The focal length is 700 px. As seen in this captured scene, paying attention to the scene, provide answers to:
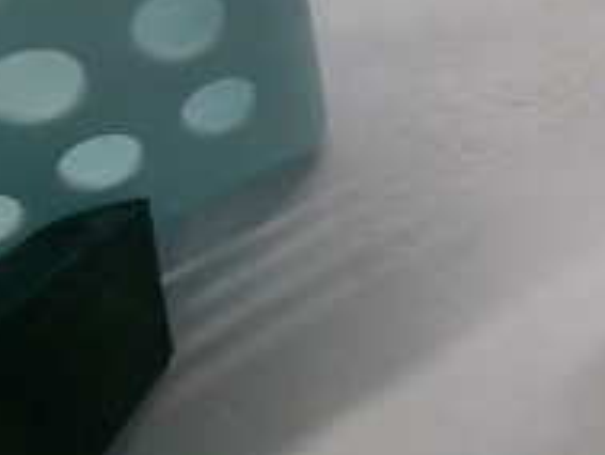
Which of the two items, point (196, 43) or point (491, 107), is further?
point (491, 107)

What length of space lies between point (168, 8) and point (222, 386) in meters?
0.048

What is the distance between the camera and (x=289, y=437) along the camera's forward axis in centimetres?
9.2

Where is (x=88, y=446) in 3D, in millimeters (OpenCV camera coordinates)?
(-21, 23, 76)

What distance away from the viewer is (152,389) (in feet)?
0.323

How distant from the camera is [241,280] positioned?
0.338ft

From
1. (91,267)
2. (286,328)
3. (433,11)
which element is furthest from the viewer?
(433,11)

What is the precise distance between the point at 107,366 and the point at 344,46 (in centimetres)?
6.6

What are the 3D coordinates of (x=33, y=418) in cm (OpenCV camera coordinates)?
(-2.4, 1.7, 6.9)

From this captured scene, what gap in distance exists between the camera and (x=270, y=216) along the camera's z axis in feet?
0.350

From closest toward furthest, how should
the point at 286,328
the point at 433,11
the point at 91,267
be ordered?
the point at 91,267
the point at 286,328
the point at 433,11

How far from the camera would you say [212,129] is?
0.094 metres

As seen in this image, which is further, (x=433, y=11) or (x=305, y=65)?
(x=433, y=11)

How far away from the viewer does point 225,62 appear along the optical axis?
0.086 m

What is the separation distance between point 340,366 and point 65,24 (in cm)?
5.2

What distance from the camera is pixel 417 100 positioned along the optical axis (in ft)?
0.367

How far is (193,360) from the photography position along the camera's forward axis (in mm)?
99

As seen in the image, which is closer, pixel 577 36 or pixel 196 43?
pixel 196 43

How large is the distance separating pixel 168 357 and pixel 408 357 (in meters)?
0.032

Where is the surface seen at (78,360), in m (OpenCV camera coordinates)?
(-0.022, 0.013, 0.076)

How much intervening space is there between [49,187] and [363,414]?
1.82 inches

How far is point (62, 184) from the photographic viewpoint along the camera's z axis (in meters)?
0.084
